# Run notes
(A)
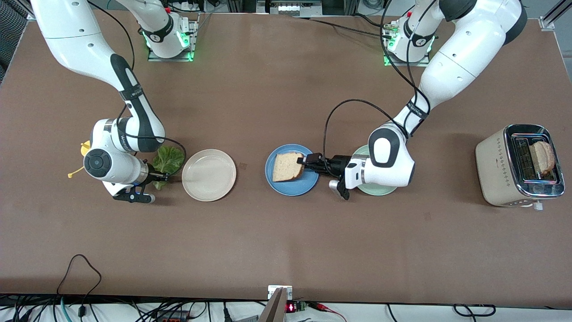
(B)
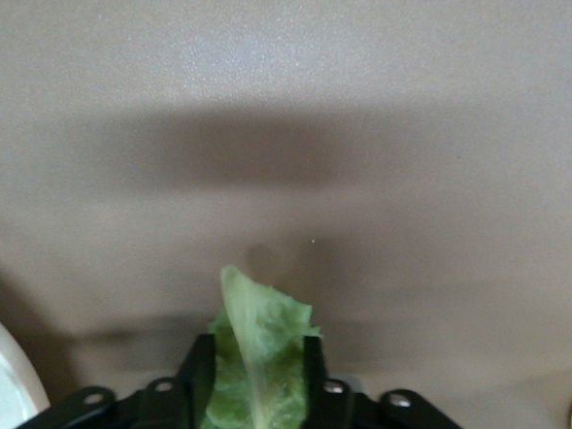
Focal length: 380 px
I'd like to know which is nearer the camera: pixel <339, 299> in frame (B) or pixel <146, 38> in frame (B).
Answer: pixel <146, 38> in frame (B)
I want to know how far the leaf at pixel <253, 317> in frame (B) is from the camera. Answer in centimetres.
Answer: approx. 14.0 centimetres
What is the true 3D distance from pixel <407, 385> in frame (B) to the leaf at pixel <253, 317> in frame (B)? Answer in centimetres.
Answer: approx. 8.5 centimetres
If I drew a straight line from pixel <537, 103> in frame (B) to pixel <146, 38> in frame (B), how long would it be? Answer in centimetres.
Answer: approx. 14.4 centimetres
